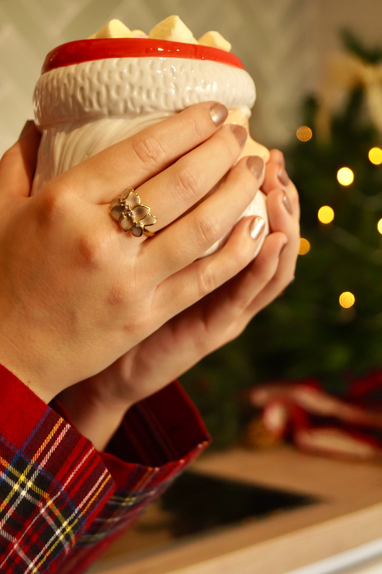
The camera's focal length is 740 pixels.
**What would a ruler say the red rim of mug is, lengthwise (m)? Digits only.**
0.093

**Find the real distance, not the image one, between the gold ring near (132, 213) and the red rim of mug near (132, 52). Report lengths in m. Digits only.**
0.084

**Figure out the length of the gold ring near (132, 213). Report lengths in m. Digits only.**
0.025

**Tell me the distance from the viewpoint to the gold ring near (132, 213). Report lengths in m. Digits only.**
0.350

